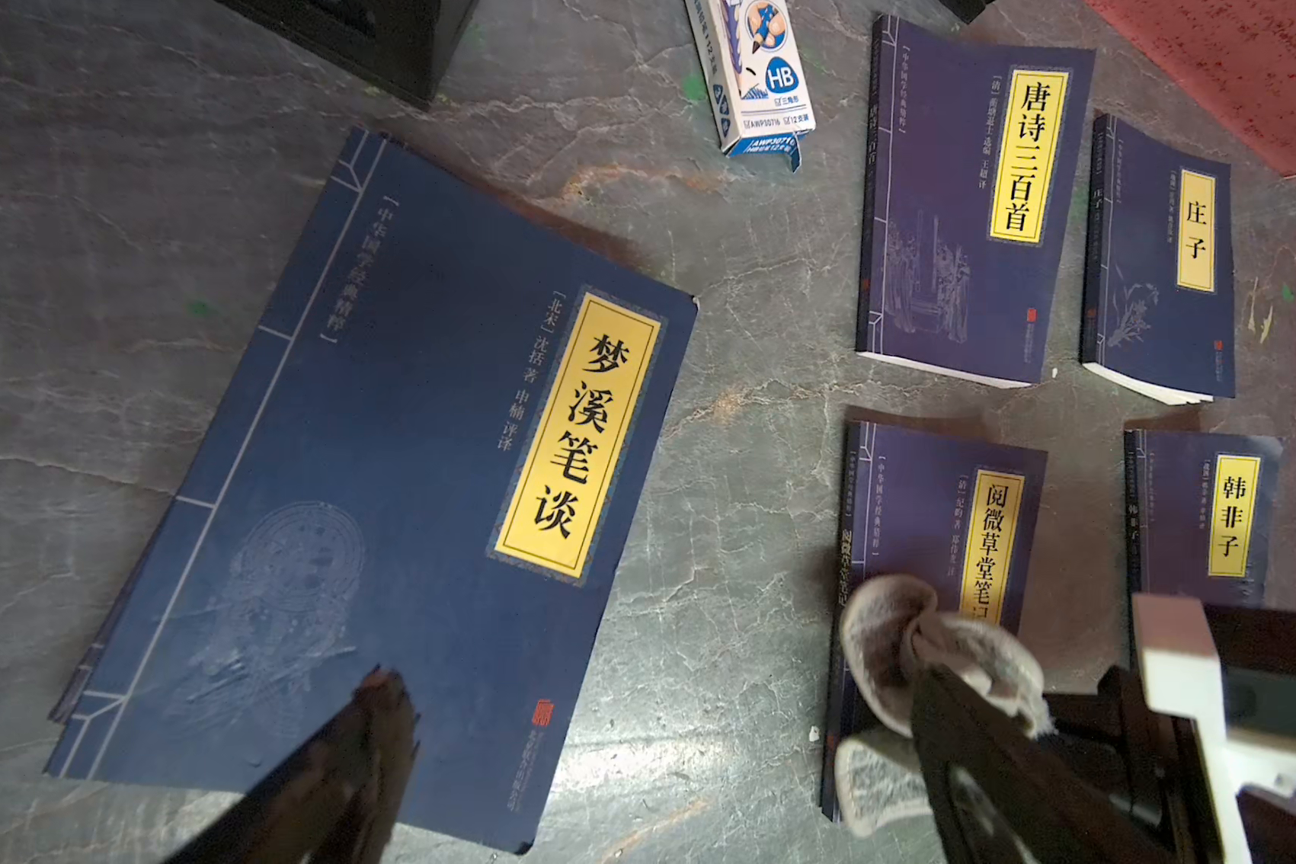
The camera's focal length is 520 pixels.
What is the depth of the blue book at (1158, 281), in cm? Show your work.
Actual size ≈ 19.1 cm
Edge pixels: (1158, 141), (1158, 399)
Size in pixels = 399 − 141 = 258 px
Depth = focal length × actual size ÷ size in pixels = 520 × 19.1 ÷ 258 = 38.5 cm
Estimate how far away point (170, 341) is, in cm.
16.0
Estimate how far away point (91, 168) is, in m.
0.153
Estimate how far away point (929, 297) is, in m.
0.295
